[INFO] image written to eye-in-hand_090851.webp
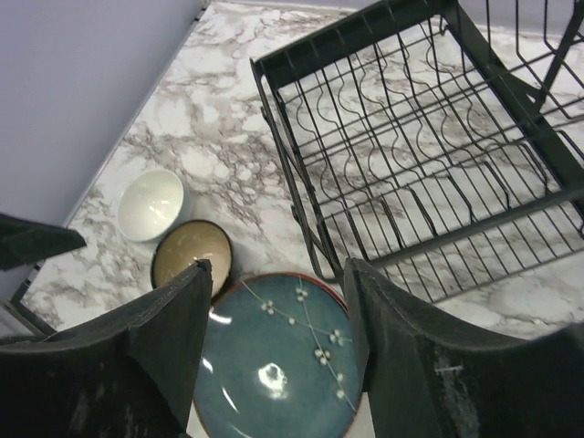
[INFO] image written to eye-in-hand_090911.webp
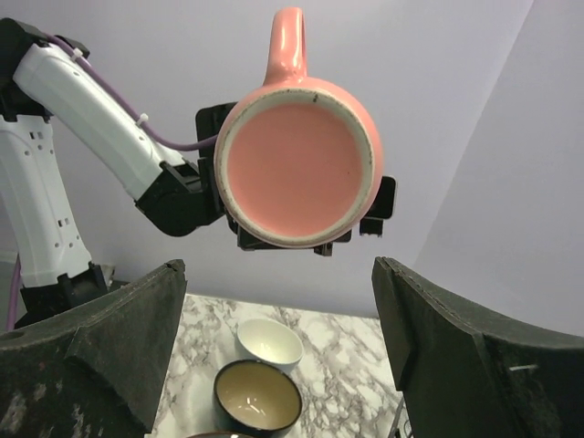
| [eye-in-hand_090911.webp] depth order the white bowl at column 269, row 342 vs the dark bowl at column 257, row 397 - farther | The white bowl |
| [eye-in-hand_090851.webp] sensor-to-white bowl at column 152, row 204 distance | 56.7 centimetres |
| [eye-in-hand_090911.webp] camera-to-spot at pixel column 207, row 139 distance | 35.5 centimetres |
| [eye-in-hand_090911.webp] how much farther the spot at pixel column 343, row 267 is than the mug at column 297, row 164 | 80.6 centimetres |
